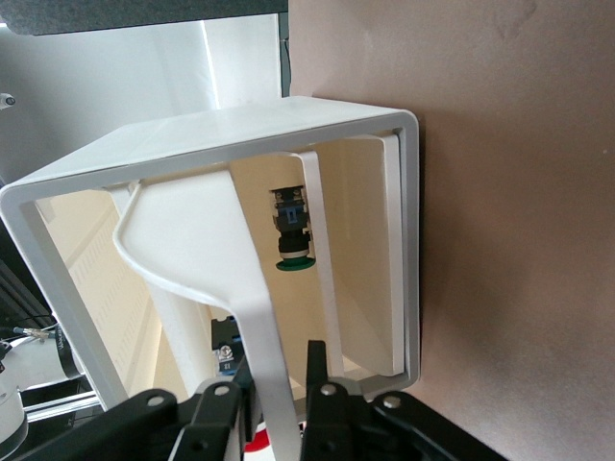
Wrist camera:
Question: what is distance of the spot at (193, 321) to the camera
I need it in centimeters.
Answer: 24.4 centimeters.

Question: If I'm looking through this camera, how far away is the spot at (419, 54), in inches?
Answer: 10.8 inches.

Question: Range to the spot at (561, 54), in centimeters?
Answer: 16.5 centimeters.

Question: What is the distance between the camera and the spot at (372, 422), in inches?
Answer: 4.3 inches.

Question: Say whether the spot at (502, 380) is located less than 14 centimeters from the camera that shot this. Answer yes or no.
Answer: No.

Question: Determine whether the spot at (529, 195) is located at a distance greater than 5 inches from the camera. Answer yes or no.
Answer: Yes.

